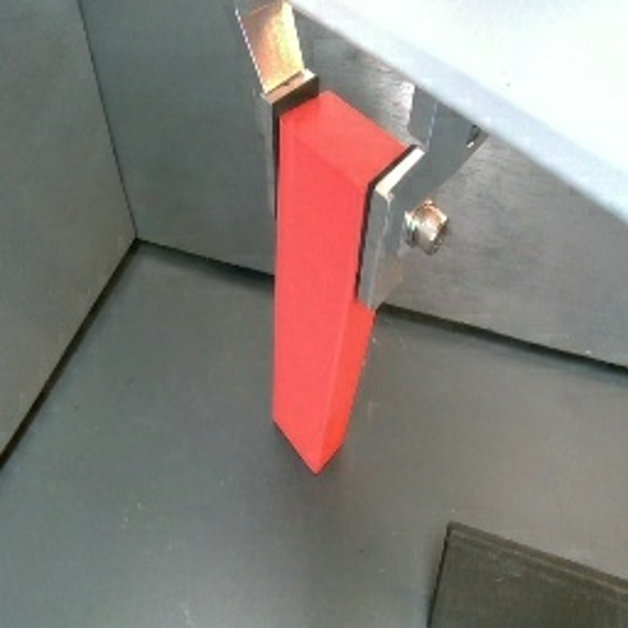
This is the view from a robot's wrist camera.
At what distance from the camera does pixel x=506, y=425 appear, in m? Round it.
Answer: Close to 0.24 m.
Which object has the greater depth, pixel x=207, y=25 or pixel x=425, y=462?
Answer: It's pixel x=207, y=25.
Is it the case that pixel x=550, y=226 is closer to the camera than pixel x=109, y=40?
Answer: Yes
